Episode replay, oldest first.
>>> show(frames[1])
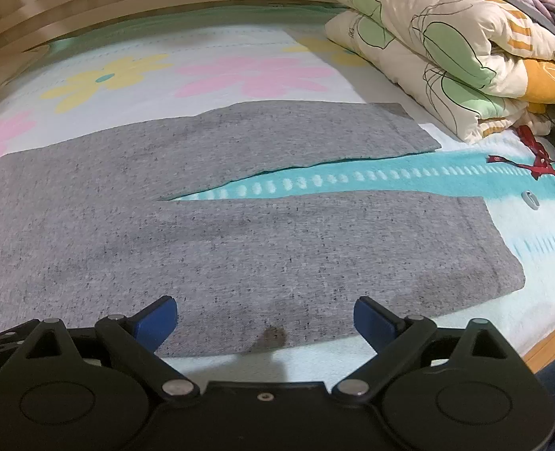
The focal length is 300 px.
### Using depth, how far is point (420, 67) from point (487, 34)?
roughly 6.5 inches

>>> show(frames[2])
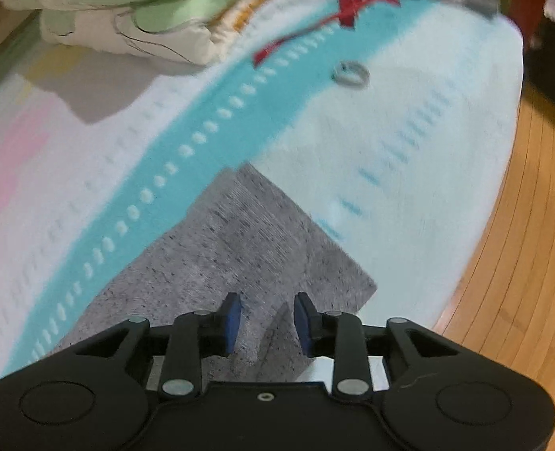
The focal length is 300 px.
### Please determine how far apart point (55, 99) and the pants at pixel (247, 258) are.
roughly 13.4 inches

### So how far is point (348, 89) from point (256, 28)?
roughly 5.1 inches

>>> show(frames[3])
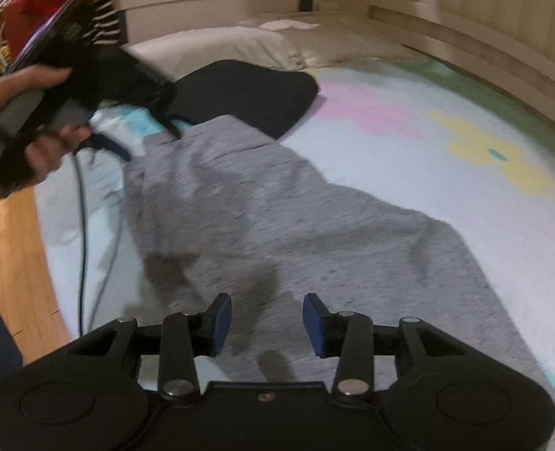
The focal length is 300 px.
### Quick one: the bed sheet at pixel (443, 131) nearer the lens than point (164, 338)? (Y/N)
N

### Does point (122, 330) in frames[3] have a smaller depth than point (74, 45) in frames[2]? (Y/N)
Y

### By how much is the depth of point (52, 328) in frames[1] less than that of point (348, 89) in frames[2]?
6.0 inches

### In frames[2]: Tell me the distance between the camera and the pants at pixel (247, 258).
roughly 7.3 inches

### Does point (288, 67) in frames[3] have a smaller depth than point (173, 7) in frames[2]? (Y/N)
N

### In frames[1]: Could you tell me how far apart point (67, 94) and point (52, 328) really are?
roughly 22.4 inches

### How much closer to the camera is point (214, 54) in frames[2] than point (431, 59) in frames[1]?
6.6 inches

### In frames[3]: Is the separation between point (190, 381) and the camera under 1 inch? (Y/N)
N

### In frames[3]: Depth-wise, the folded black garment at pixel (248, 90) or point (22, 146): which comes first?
point (22, 146)

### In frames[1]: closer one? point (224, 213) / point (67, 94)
point (224, 213)

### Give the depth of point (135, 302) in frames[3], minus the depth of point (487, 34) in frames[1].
-2.6 inches

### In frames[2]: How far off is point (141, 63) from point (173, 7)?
roughly 3.0 inches

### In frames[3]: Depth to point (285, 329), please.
roughly 8.1 inches

